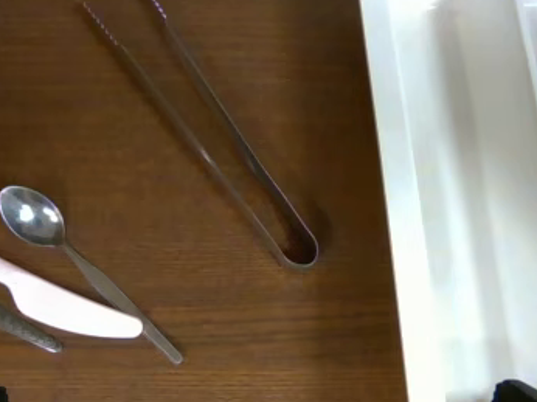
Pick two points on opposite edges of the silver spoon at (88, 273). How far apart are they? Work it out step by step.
Real span ≈ 14.0 cm
Endpoints: (3, 188), (179, 364)
Span in pixels = √((179 − 3)² + (364 − 188)²) = 249 px
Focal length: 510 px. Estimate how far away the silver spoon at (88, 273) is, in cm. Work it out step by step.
Distance from the camera = focal length × real span ÷ span in pixels = 510 × 14.0 ÷ 249 = 28.7 cm
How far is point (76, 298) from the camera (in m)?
0.287
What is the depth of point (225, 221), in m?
0.303
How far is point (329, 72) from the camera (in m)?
0.328
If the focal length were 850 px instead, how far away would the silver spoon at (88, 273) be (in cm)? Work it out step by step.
Distance from the camera = focal length × real span ÷ span in pixels = 850 × 14.0 ÷ 249 = 47.8 cm
